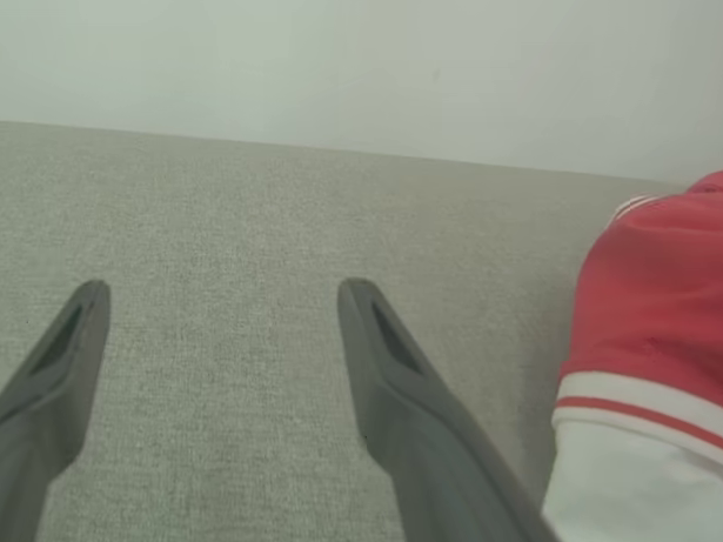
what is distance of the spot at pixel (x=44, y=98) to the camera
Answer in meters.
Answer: 0.546
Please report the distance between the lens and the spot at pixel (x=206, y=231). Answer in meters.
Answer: 0.307
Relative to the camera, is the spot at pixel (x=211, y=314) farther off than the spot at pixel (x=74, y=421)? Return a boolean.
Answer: true
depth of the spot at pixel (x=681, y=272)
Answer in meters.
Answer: 0.236
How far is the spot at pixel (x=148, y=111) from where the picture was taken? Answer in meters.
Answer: 0.583
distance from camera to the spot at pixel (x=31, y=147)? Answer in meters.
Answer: 0.367
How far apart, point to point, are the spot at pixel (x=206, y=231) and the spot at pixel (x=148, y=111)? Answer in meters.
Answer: 0.345
